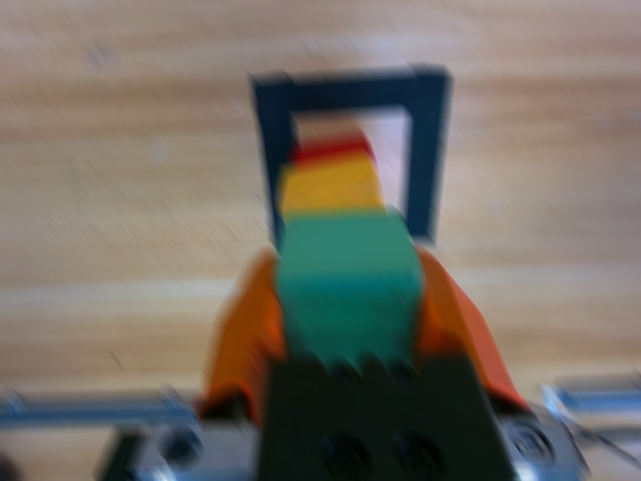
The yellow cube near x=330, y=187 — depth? 15.6 cm
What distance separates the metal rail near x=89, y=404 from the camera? 33.0 cm
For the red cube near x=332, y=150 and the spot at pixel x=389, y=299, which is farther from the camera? The red cube near x=332, y=150
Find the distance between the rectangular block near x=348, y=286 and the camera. 11.1 cm
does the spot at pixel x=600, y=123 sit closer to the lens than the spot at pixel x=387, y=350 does No
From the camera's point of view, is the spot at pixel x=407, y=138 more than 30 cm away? No
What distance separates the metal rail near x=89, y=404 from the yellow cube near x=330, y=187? 30.7 cm
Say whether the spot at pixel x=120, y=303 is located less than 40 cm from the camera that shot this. Yes
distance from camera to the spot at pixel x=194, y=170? 23.0 cm
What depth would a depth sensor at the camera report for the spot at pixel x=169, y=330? 29.4 cm
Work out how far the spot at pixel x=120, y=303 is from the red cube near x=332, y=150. 19.0 cm
